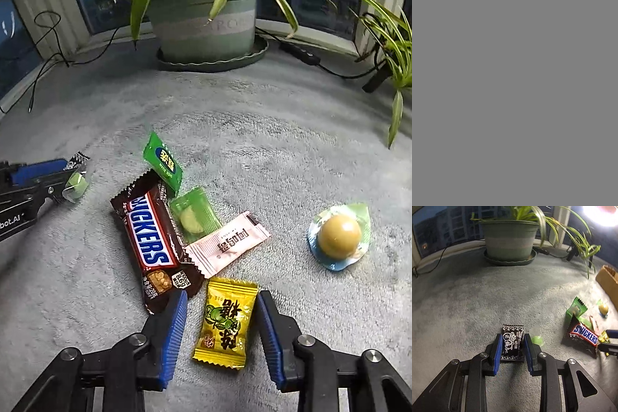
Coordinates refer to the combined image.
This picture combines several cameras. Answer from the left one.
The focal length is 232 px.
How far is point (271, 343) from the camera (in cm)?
8.1
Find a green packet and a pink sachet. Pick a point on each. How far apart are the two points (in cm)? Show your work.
Green packet: at (162, 162), depth ≈ 13.5 cm
Pink sachet: at (228, 242), depth ≈ 13.2 cm
Gap in the image plane ≈ 6.3 cm
Depth gap = 13.5 - 13.2 = 0.3 cm
Straight-line distance = √(gap in the image plane² + depth gap²) = √(6.3² + 0.3²) = 6.3 cm
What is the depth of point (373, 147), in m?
0.161
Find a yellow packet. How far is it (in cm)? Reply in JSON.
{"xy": [224, 327], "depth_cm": 11.4}
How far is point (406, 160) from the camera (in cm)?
15.4
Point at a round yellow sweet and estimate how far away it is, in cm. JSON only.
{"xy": [338, 232], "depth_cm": 11.9}
